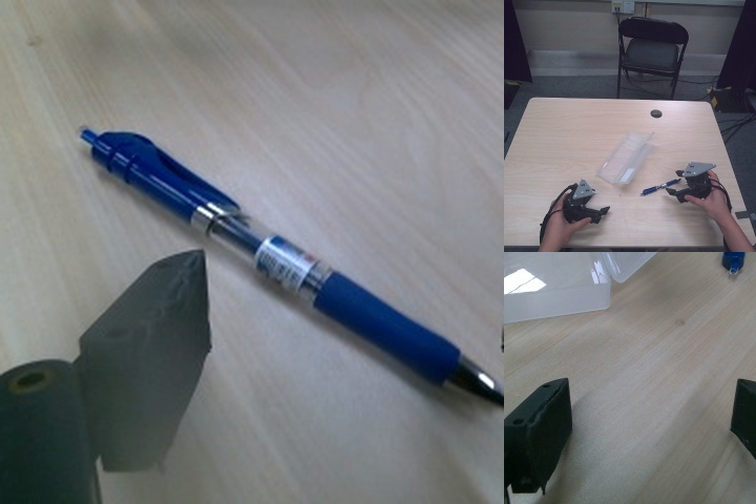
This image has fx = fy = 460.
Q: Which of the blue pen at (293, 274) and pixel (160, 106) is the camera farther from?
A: pixel (160, 106)
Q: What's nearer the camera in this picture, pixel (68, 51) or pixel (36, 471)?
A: pixel (36, 471)
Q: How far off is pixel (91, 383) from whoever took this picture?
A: 2.7 in
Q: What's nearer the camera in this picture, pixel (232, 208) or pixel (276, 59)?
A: pixel (232, 208)
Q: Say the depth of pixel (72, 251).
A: 5.7 in
